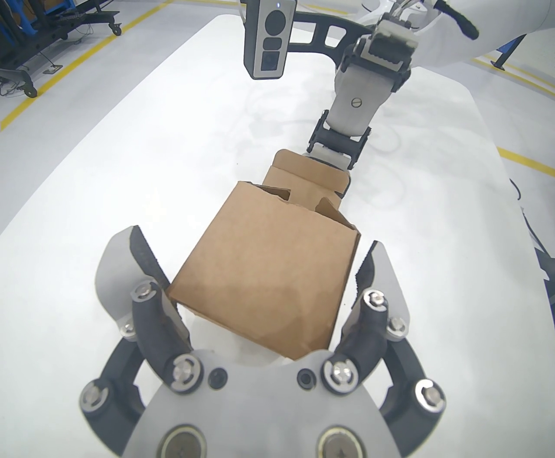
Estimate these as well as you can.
What's the distance to point (467,428) from the camera position?
A. 14.1 centimeters
B. 7.1 centimeters
C. 3.5 centimeters
Answer:
A.
Determine whether point (138,42) is located at a distance greater than 90 centimeters from the camera.
A. No
B. Yes
Answer:
B.
Quick one: how much further out is point (325,60) than point (322,117)?
A. 18.4 centimeters
B. 32.7 centimeters
Answer:
A.
camera to point (140,215) distance pls
A. 19.9 centimeters
B. 13.5 centimeters
C. 29.5 centimeters
D. 43.6 centimeters
Answer:
A.
In terms of distance from the camera, does point (142,162) exceed point (411,376)?
A. No
B. Yes
Answer:
B.
